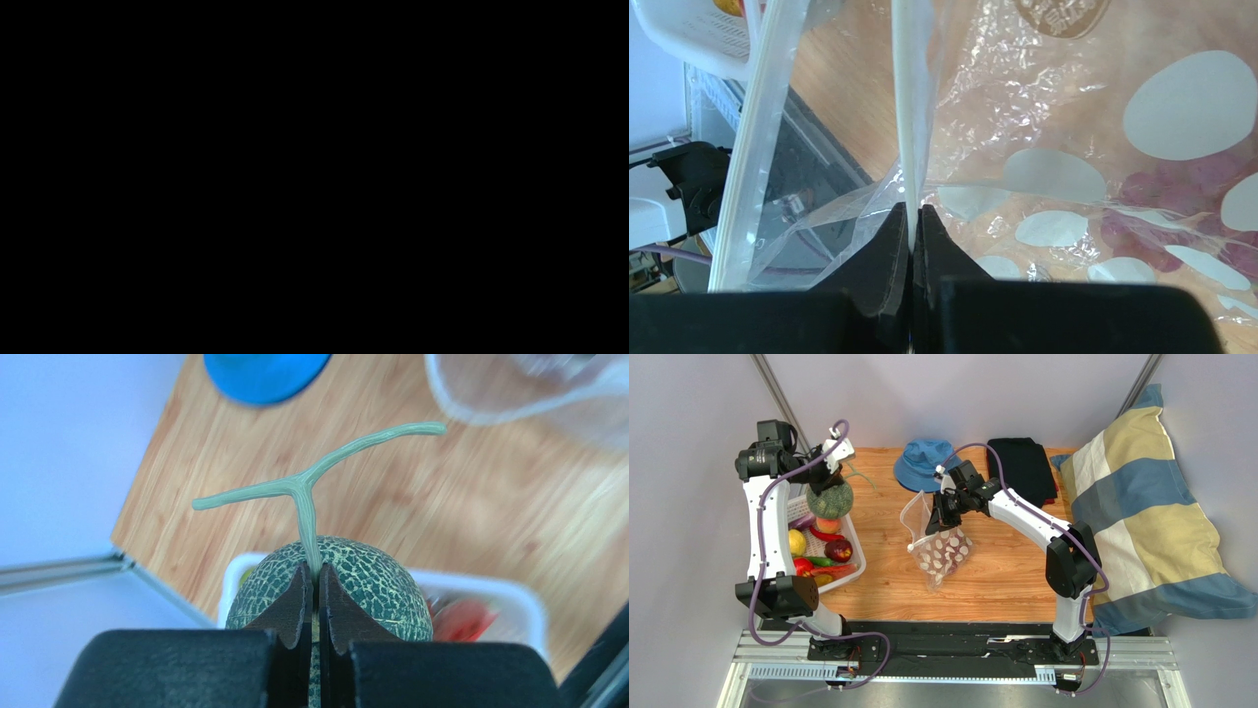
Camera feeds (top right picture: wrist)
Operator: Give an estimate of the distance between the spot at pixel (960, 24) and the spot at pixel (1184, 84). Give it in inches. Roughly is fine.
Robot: Estimated: 5in.
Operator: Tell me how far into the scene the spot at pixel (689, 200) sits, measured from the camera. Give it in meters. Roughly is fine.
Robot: I'd estimate 0.39m.
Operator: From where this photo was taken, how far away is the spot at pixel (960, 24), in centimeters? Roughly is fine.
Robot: Approximately 29cm.
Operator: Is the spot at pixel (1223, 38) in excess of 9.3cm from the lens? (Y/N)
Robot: Y.
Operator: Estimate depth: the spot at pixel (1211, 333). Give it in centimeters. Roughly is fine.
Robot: The depth is 3cm.
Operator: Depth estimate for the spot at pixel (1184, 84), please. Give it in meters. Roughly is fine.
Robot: The camera is 0.22m from the spot at pixel (1184, 84).
